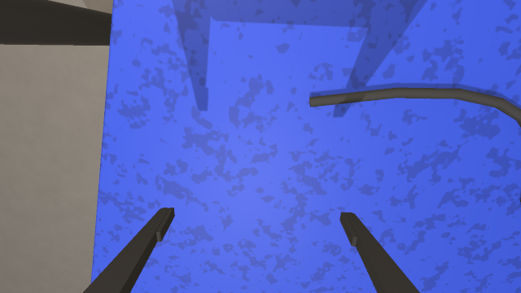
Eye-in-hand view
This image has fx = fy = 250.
**Question:** Would you say point (308, 19) is left or right of the gripper?
**Answer:** Right

**Question:** Determine whether the gripper is lined up with point (227, 96) to a tolerance of 0.03 m.
**Answer:** Nope

**Question:** Tool tip moves 0.15 m along its heading. Still short of point (227, 96) afterwards?
**Answer:** Nope

**Question:** Calculate the end-effector-frame translation, excluding approach, that aligns the gripper with point (343, 273). I need it in m. No need to be exact.
**Answer:** Right by 0.07 m, down by 0.11 m

**Question:** How far does the camera sit from point (308, 19), in m? No need to be exact.
**Answer:** 0.15 m

**Question:** Report point (308, 19)'s offset above or below the gripper's aim line in the gripper frame. I need it in m. No need to be exact.
**Answer:** Up by 0.09 m

